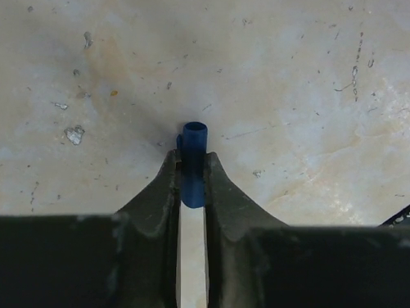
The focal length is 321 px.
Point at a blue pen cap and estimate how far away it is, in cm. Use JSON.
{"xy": [195, 137], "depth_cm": 14.1}
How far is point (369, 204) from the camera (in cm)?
17.9
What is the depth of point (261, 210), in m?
0.085
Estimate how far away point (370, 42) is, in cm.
13.9
